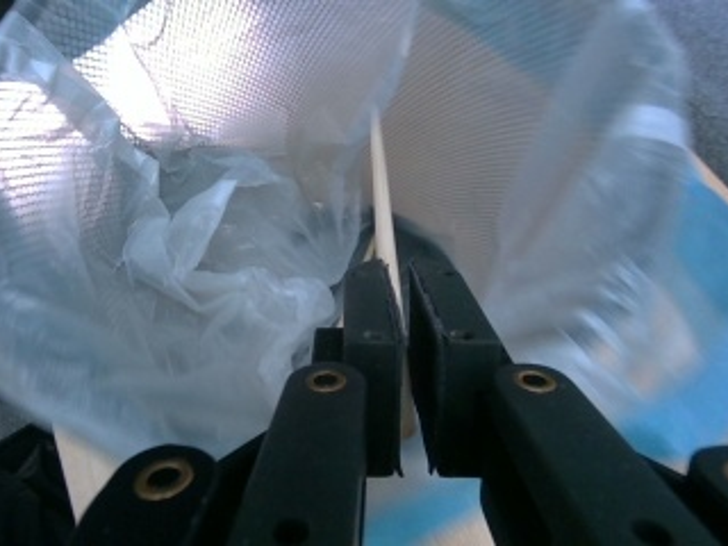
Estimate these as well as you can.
Compute the norm of the vector from point column 424, row 117 to the liner at column 601, row 228.
7.0 inches
Estimate depth: the liner at column 601, row 228.
5.6 inches
How far is point column 642, row 271 from where the picture was taken?
5.3 inches
Which one's further back, point column 399, row 26 or point column 638, row 194?
point column 399, row 26
Need depth of point column 415, row 98 from the camera.
11.4 inches
Estimate the distance from the camera to point column 574, row 294.
5.4 inches
Camera distance of point column 67, row 253?
7.5 inches
Estimate the distance from the camera to point column 424, row 117.
11.7 inches
